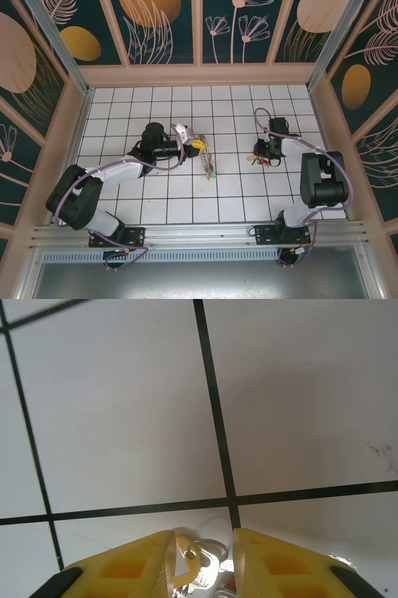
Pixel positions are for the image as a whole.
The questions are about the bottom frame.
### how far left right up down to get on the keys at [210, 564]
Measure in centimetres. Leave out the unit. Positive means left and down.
[-0.3, 2.3]

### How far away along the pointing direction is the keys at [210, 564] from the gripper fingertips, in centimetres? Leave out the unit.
0.8

